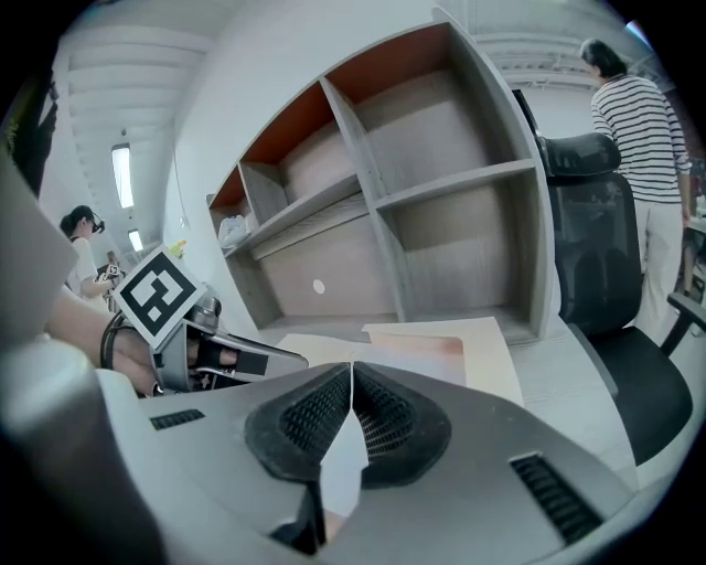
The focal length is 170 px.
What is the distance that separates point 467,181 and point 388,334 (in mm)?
296

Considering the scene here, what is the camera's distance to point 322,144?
36.0cm

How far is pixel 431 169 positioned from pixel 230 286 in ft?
4.04

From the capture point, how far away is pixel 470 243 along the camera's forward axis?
0.31 m

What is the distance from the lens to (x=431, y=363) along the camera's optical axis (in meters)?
0.25

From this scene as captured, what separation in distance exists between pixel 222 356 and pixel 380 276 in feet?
1.25

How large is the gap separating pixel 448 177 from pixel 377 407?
263mm

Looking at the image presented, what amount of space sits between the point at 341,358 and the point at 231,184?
62.8 centimetres

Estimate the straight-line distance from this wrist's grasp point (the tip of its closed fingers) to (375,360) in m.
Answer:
0.23

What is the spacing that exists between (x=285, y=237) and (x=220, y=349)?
0.47m

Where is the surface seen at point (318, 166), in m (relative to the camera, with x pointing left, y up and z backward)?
(0.092, 0.314, -0.392)

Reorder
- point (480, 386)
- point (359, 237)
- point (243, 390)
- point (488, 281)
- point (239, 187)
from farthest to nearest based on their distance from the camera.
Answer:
point (239, 187) → point (359, 237) → point (488, 281) → point (480, 386) → point (243, 390)

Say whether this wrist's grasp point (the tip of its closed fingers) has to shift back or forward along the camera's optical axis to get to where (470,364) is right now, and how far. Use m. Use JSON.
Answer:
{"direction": "forward", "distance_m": 0.055}

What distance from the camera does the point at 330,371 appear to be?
3.59 inches

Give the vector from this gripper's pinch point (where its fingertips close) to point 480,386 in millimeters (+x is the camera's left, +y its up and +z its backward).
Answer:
(-140, -55, -23)

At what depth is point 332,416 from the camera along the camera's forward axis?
0.264 feet

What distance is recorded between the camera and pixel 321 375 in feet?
0.28

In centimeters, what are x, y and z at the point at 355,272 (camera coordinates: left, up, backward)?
(-1.0, 2.9, -47.0)

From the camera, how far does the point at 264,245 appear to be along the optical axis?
59.3cm

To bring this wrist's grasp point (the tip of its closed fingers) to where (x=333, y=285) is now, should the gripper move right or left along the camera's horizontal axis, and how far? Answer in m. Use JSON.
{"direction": "left", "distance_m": 0.053}

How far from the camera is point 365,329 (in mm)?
334

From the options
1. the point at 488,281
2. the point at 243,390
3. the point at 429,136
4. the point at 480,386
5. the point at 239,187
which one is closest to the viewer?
the point at 243,390

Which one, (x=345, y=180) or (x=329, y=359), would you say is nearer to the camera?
(x=345, y=180)

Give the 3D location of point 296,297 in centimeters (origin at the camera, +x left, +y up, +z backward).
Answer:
(22.5, -6.1, -64.3)

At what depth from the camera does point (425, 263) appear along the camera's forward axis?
37.0 centimetres

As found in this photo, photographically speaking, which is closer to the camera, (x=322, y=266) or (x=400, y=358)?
(x=400, y=358)

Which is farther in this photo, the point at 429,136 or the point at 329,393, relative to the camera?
the point at 429,136
